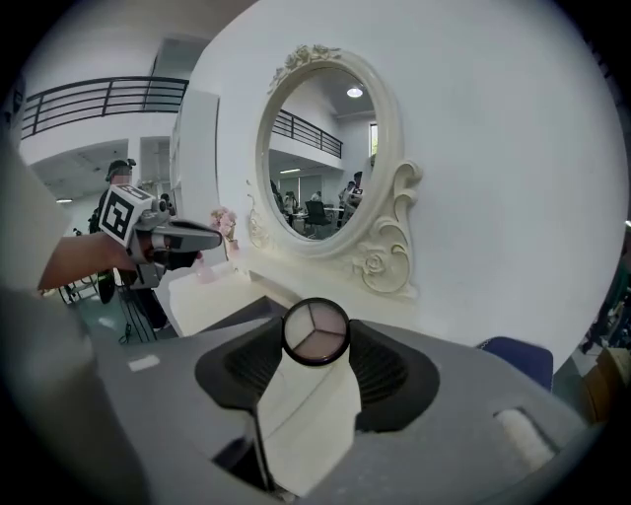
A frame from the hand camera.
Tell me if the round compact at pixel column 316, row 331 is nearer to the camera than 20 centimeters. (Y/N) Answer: Y
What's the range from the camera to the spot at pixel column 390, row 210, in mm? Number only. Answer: 298
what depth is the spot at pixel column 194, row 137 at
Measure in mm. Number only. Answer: 685
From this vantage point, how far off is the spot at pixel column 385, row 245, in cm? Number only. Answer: 32.7
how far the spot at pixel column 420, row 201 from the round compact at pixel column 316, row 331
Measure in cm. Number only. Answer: 32.5
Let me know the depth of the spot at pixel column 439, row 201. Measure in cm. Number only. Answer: 25.0
